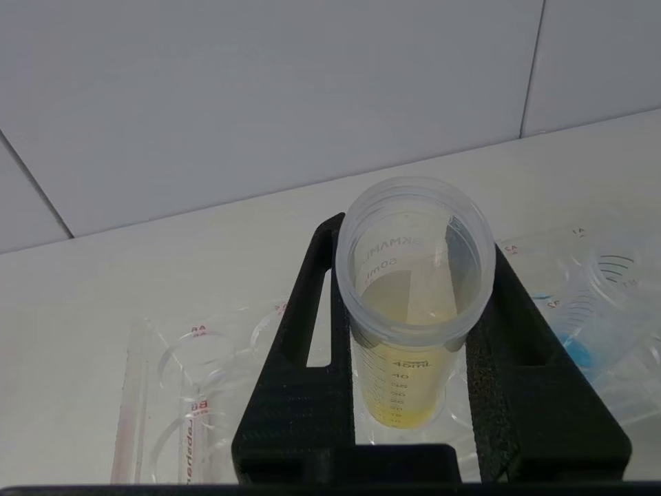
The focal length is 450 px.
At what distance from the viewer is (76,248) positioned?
1.199 feet

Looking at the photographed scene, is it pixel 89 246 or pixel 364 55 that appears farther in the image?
pixel 89 246

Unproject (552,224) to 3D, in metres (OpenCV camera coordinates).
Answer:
(0.165, -0.017, 0.317)

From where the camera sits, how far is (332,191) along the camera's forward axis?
37.8 cm

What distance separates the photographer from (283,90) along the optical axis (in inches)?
13.05

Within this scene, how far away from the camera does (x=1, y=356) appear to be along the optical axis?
0.297 m

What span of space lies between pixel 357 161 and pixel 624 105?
0.263 m

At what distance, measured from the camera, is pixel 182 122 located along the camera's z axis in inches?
13.14

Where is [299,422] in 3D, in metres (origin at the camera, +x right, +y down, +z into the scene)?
(-0.005, 0.027, 0.069)

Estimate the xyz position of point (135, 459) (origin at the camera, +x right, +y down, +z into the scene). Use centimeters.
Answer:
(-10.0, 10.9, 23.6)

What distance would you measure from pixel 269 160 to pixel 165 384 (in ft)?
0.617

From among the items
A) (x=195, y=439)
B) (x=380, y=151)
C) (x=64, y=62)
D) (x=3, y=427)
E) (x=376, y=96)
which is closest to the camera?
(x=195, y=439)

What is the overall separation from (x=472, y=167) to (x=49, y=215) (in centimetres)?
34.7

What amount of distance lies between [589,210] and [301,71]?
0.240 meters

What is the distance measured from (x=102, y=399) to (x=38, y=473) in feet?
0.141

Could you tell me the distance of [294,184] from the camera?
38.7cm

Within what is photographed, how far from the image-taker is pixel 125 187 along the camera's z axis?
1.180 feet

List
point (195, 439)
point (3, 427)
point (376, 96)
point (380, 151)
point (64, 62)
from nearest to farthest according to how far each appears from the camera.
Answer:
point (195, 439), point (3, 427), point (64, 62), point (376, 96), point (380, 151)

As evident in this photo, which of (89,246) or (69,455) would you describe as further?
(89,246)

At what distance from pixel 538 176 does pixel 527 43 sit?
0.106 metres

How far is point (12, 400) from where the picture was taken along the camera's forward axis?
0.272 meters

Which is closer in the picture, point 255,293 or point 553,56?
point 255,293

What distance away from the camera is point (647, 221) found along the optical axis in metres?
0.307
